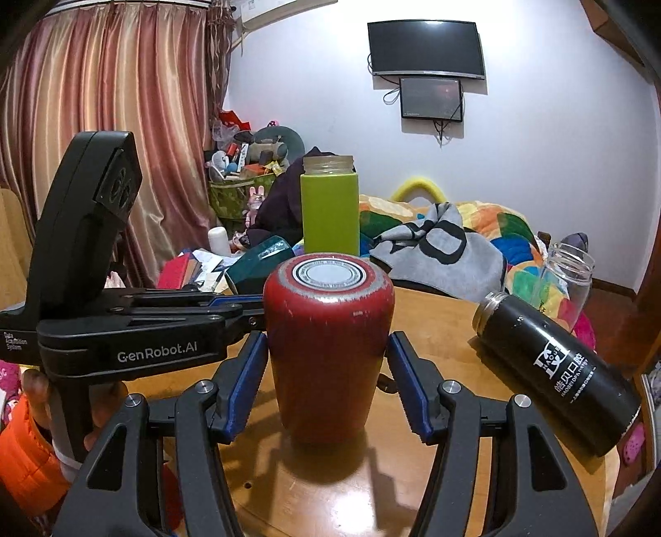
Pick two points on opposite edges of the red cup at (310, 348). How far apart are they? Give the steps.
True size: about 5.3 cm
Edges: (269, 348), (384, 348)
Size in the image = 384 - 269 = 115 px
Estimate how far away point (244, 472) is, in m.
0.14
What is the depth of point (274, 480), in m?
0.13
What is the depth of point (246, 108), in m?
1.88
